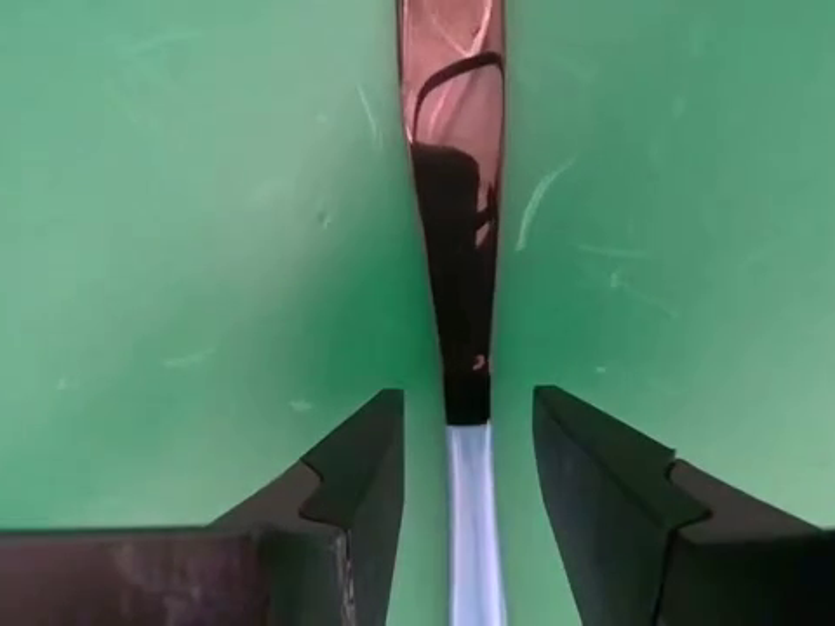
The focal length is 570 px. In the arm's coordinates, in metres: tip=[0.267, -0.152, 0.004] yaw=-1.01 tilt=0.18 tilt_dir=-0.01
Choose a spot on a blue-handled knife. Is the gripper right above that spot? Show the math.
Blue-handled knife: at (460, 261)
Spot straight below the gripper: (460, 403)
Error right in the image ≈ 0.000 m
Error up in the image ≈ 0.030 m
Image right, in the arm's axes = (cos(yaw), sin(yaw)) = (cos(-1.01), sin(-1.01)) = (0.532, -0.847)
Image up, in the arm's axes = (-sin(yaw), cos(yaw)) = (0.847, 0.532)
Move = error right · image right + error up · image up = 0.000 · (0.532, -0.847) + 0.030 · (0.847, 0.532) = (0.025, 0.016) m
Goal = tip + move = (0.267, -0.152) + (0.025, 0.016) = (0.292, -0.136) m
Distance to move = √(0.025² + 0.016²) = 0.030 m
Lined up (within 0.02 m)? 0.030 ≥ 0.02, so no
